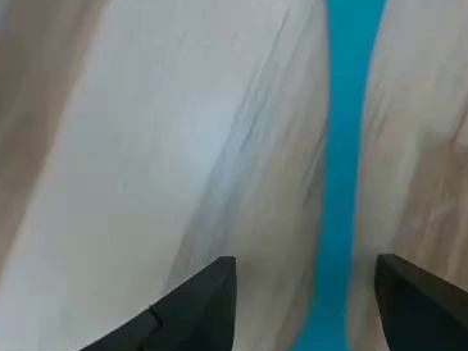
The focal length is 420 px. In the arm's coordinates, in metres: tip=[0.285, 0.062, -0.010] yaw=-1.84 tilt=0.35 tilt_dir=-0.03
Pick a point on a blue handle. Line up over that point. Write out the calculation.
Blue handle: at (346, 160)
Spot straight below the gripper: (312, 273)
Error right in the picture ≈ 0.009 m
Error up in the picture ≈ 0.030 m
Picture right, in the arm's axes = (cos(yaw), sin(yaw)) = (cos(-1.84), sin(-1.84)) = (-0.266, -0.964)
Picture up, in the arm's axes = (-sin(yaw), cos(yaw)) = (0.964, -0.266)
Move = error right * picture right + error up * picture up = 0.009 * (-0.266, -0.964) + 0.030 * (0.964, -0.266) = (0.027, -0.017) m
Goal = tip + move = (0.285, 0.062) + (0.027, -0.017) = (0.312, 0.045) m
Distance to move = sqrt(0.027^2 + (-0.017)^2) = 0.032 m
Lined up to begin with (within 0.02 m)? 0.032 >= 0.02, so no
